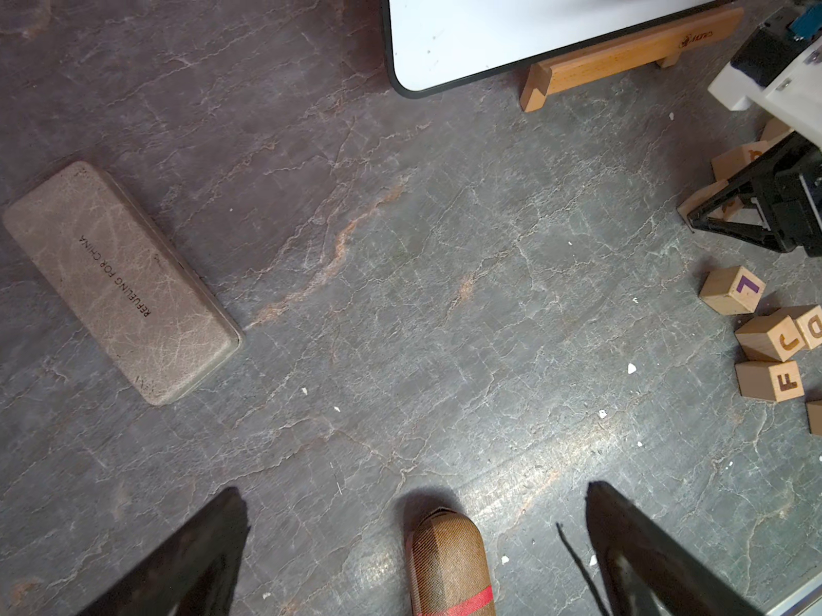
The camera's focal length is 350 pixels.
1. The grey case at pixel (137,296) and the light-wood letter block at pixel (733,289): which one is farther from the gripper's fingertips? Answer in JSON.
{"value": "light-wood letter block"}
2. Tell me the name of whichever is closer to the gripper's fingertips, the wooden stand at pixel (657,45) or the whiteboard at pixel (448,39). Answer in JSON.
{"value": "whiteboard"}
